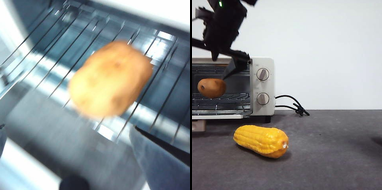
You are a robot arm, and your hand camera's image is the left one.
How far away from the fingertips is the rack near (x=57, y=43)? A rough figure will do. 21 cm
